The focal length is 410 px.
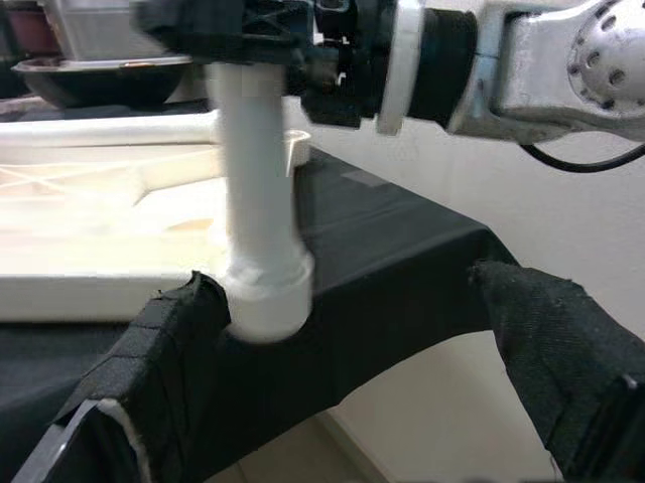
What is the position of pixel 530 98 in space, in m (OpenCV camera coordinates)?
(0.083, -0.059, 0.167)

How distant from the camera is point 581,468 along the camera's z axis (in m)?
0.066

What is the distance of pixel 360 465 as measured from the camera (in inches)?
32.38

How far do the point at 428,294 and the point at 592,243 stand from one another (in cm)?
16.9

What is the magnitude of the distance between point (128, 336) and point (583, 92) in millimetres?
181

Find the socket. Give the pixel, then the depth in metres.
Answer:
(263, 287), 0.208 metres

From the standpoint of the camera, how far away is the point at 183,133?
45.1 centimetres

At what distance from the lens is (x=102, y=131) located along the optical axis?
440mm

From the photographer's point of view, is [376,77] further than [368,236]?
No

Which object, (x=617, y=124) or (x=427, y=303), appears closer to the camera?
(x=617, y=124)

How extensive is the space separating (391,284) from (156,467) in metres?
0.226

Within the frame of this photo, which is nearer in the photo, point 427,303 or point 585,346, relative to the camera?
point 585,346

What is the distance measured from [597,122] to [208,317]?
16.9 cm

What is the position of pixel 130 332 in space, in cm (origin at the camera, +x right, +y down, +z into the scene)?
(-3.5, 1.6, 7.3)

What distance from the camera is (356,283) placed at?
263mm

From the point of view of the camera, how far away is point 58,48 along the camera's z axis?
0.793 metres

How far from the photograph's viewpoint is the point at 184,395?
7.8cm

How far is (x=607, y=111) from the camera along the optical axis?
16.1 cm
